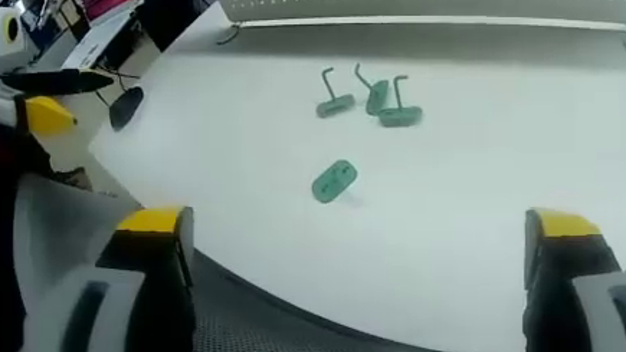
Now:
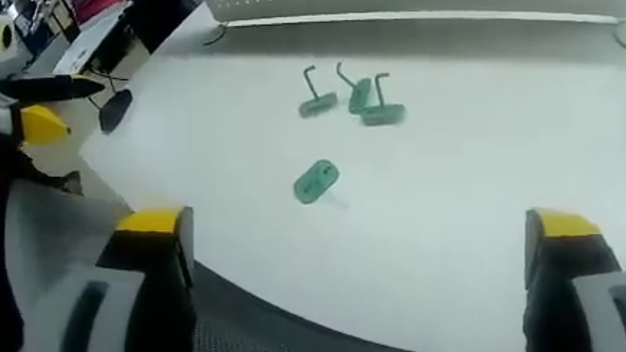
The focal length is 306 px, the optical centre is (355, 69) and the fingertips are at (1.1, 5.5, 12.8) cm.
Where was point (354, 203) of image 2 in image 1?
[370, 202]
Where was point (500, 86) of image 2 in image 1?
[514, 91]
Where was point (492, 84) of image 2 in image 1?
[507, 88]
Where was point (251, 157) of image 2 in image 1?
[266, 156]
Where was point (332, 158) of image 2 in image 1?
[350, 158]
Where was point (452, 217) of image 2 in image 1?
[465, 217]
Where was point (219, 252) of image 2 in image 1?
[232, 250]
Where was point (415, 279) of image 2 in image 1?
[428, 277]
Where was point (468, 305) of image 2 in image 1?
[477, 304]
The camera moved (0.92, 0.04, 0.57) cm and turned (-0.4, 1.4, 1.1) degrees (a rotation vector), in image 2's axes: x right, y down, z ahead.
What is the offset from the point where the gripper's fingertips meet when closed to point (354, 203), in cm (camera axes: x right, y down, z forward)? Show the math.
In image 1: (370, 202)
Lens distortion: too large to triangulate
Depth ≈ 24.3 cm
Right of the camera ≈ 0.0 cm
Down from the camera ≈ 11.4 cm
From the fingertips = (right, down, depth) − fingertips = (0.0, 11.4, 24.3) − (1.1, 5.5, 12.8) = (-1.1, 5.9, 11.5) cm
If I closed now, would that point be between the fingertips? no
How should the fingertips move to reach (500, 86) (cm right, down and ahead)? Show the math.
In image 1: (514, 91)
Lens distortion: too large to triangulate
Depth ≈ 29.0 cm
Right of the camera ≈ 14.9 cm
Down from the camera ≈ 1.8 cm
From the fingertips = (right, down, depth) − fingertips = (14.9, 1.8, 29.0) − (1.1, 5.5, 12.8) = (13.8, -3.7, 16.2) cm
If I closed now, would that point be between the fingertips? no
